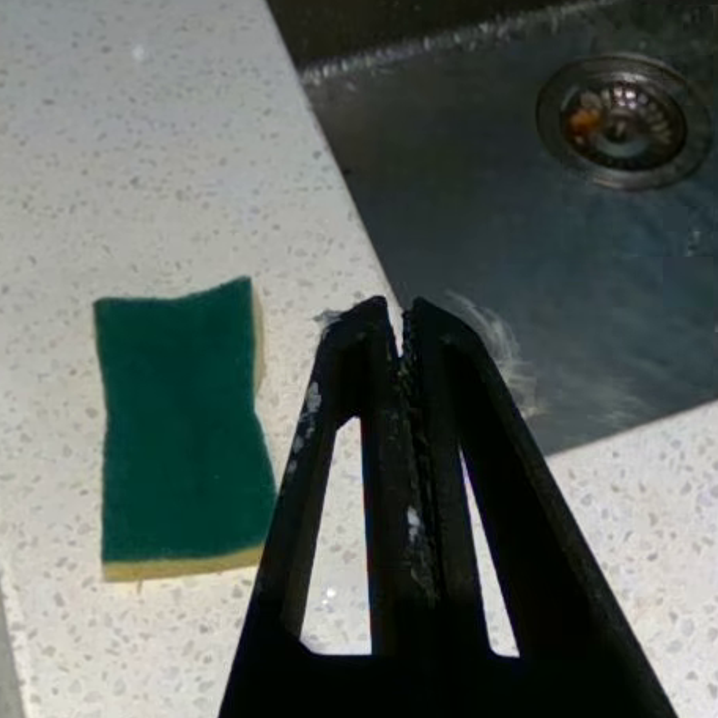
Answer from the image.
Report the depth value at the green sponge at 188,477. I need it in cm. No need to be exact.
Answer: 33 cm
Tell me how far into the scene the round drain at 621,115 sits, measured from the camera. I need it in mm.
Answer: 708 mm
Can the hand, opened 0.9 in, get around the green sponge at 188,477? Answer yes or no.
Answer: No
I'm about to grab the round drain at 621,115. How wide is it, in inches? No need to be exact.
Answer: 5 in
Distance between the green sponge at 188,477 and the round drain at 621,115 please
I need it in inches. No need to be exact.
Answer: 20 in
